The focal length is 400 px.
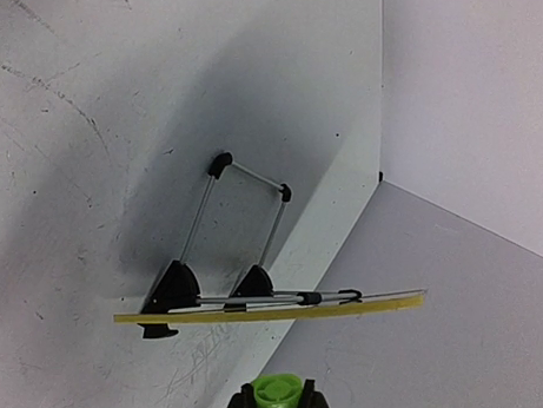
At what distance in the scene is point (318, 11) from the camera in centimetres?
36.8

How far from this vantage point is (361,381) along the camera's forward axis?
2.450ft

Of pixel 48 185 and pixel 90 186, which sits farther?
pixel 90 186

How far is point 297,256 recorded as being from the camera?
63.3 cm

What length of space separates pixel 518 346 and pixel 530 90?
0.54m

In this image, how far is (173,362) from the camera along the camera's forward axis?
0.43 m

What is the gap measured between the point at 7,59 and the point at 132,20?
0.255ft

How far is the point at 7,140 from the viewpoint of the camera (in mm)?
171

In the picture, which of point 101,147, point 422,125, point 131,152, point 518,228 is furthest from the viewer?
point 518,228

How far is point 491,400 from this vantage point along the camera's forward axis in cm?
67.3

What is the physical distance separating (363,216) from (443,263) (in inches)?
8.55

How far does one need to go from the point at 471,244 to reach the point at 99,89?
0.86 meters

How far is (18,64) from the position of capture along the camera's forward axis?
0.16 m

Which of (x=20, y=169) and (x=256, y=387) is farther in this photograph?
(x=20, y=169)

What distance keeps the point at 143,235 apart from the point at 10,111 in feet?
0.49

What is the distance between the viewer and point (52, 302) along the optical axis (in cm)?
24.0

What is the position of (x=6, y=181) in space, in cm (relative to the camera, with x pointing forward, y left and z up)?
(17.9, 13.9, 1.2)

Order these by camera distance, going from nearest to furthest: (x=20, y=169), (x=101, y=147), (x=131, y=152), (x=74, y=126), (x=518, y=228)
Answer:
(x=20, y=169) < (x=74, y=126) < (x=101, y=147) < (x=131, y=152) < (x=518, y=228)

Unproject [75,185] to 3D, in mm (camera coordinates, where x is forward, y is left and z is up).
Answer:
(222, 118, 11)

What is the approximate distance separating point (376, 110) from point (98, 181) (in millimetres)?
531

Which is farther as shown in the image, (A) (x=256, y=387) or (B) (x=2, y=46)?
(B) (x=2, y=46)

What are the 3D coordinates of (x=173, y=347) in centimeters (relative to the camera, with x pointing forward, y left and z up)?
(41.2, 10.7, -15.6)

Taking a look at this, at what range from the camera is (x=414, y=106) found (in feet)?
2.23
